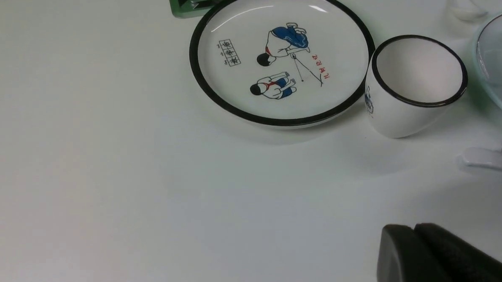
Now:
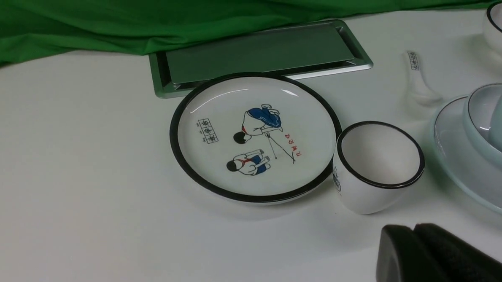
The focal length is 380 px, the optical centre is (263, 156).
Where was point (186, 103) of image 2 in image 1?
[205, 23]
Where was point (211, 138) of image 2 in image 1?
[233, 60]
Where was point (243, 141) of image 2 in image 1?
[267, 63]
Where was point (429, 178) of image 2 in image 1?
[468, 99]
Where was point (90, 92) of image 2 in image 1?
[105, 14]
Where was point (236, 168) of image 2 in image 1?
[261, 92]
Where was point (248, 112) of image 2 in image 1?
[272, 31]
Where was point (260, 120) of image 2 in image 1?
[285, 40]
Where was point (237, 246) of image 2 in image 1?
[264, 170]
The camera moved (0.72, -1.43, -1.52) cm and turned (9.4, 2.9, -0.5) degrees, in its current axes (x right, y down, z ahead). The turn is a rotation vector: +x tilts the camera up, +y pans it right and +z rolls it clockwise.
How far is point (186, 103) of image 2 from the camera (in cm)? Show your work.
Match in image 1: (205, 23)
Lens distortion: small
With the camera's turn undone = (205, 23) rotated by (-9.4, -2.9, 0.5) degrees = (189, 88)
Parallax in y = 88 - 103 = -15 px
Pixels from centre = 88 - 156 = -68 px
Depth = (focal length * move down - pixels from centre * move ahead) / parallax = (380 * (-1.43) - (-68) * (-1.52)) / (-15) = (-543.4 - 103.36) / (-15) = -646.76 / (-15) = 43.1 cm
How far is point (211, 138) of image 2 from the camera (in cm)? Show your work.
Match in image 1: (233, 60)
Lens distortion: small
With the camera's turn undone = (233, 60) rotated by (-9.4, -2.9, 0.5) degrees = (215, 124)
Parallax in y = 124 - 138 = -14 px
Pixels from centre = 124 - 156 = -32 px
Depth = (focal length * move down - pixels from centre * move ahead) / parallax = (380 * (-1.43) - (-32) * (-1.52)) / (-14) = (-543.4 - 48.64) / (-14) = -592.04 / (-14) = 42.3 cm
